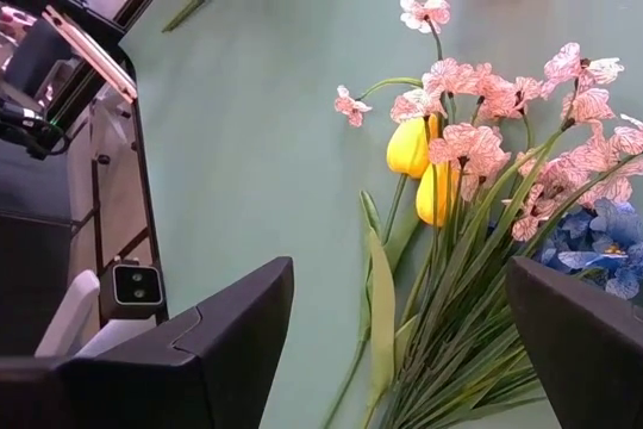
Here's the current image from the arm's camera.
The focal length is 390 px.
Projected onto the approach axis, the distance from the fingertips to the yellow tulip at 407,144 comes to 0.154 m.
In the gripper's frame, the yellow tulip at 407,144 sits relative to its pointing line, up or down, at 0.008 m up.
